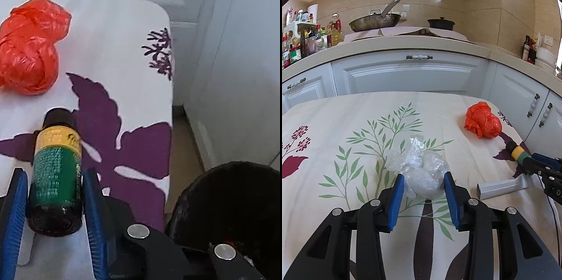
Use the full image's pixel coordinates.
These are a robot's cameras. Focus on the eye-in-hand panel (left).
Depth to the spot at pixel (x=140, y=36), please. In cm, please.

24.6 cm.

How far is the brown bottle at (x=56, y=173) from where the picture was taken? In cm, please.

11.6 cm or so.

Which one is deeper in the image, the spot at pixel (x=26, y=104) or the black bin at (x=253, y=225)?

Farther: the black bin at (x=253, y=225)

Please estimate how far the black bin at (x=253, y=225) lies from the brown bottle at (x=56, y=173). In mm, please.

About 438 mm, straight-line.

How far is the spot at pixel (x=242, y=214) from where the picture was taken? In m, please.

Depth: 0.457 m.

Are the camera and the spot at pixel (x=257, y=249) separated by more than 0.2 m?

Yes.

